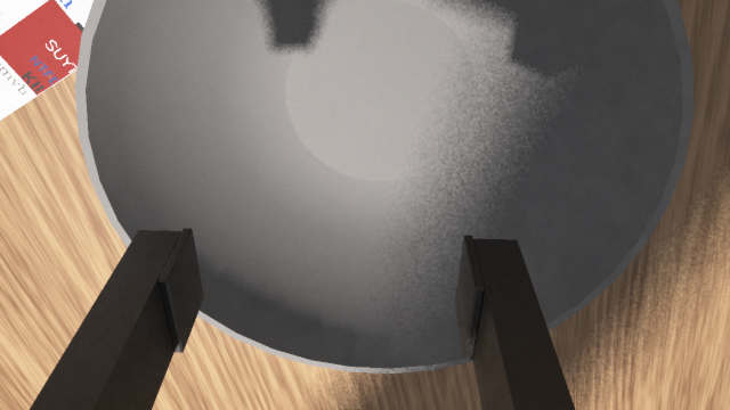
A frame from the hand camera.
Question: Can you see whether the spot at (x=396, y=287) or the spot at (x=476, y=393) is farther from the camera?
Answer: The spot at (x=476, y=393).

Question: What is the distance between the bowl at (x=383, y=155) and the spot at (x=476, y=393), measured point to point? Answer in cm.
Answer: 16.3 centimeters.

Question: Distance to the spot at (x=434, y=380) exceeds distance to the bowl at (x=383, y=155) by how much? Answer in cm.
Answer: 8.0 centimeters.

Question: Give an estimate of the distance between the spot at (x=434, y=380) and the spot at (x=303, y=140). Answer in cm.
Answer: 16.3 centimeters.

Question: Does the camera see the spot at (x=582, y=353) from a shorter distance than the spot at (x=16, y=164)?
Answer: No.

Question: What is the depth value of the spot at (x=303, y=140)? Answer in cm.
Answer: 23.9 centimeters.

Question: For this image, determine the depth of the spot at (x=325, y=67). Answer in cm.
Answer: 22.2 centimeters.

